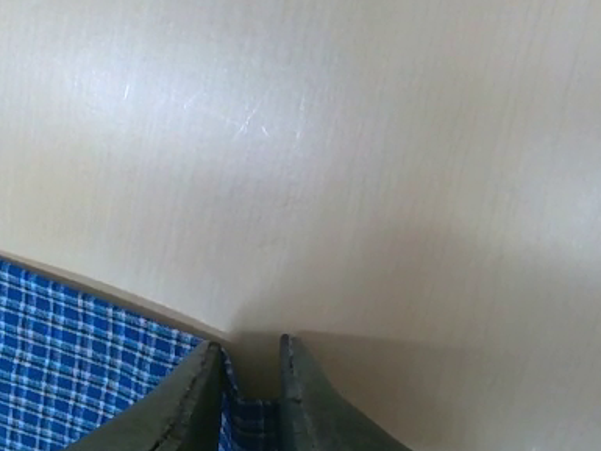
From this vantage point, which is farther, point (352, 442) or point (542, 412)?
point (542, 412)

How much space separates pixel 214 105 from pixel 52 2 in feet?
0.161

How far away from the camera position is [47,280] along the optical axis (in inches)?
6.47

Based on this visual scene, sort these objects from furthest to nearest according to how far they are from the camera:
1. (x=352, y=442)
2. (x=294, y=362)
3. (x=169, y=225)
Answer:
(x=169, y=225)
(x=294, y=362)
(x=352, y=442)

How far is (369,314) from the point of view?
0.146 m

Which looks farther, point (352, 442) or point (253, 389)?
point (253, 389)

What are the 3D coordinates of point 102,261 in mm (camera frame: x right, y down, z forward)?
(-52, 9, 160)

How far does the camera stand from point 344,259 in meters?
0.145

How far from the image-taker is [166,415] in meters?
0.095

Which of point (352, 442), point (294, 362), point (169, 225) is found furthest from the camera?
point (169, 225)

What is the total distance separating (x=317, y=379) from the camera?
0.369ft

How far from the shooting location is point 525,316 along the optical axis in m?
0.138

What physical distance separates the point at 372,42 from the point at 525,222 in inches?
1.99

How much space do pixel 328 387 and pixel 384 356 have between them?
0.042 meters

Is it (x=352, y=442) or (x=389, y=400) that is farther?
(x=389, y=400)

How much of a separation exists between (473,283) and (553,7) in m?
0.059

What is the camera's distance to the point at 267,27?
0.464 feet

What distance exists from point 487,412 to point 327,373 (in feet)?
0.127

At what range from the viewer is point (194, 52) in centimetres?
14.6

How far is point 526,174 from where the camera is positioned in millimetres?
133

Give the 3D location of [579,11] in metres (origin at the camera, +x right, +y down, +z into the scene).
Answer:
(0.055, -0.042, 0.127)

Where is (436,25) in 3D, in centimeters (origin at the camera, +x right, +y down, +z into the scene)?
(2.8, -4.1, 13.3)
